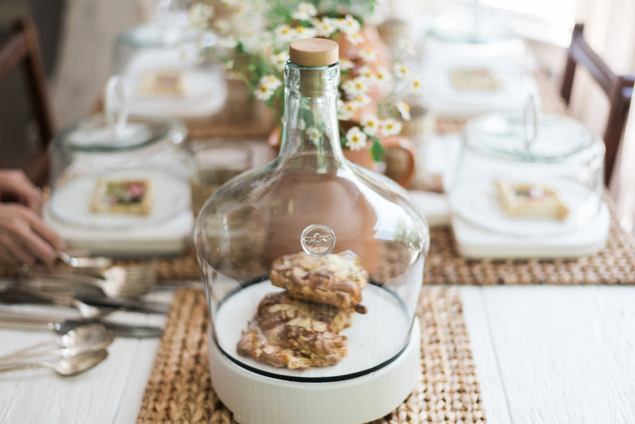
| approx. length of the almond pastry at [322, 279] | 0.102 metres |
| the glass cloche dome at [528, 175] width across | 0.207 metres |
| nearer of the glass cloche dome at [528, 175] and the wooden cork stopper | the wooden cork stopper |
| 3D dist the almond pastry at [322, 279] to the glass cloche dome at [528, 175] | 0.557 metres |
| the almond pastry at [322, 279] camera range | 1.084 metres |
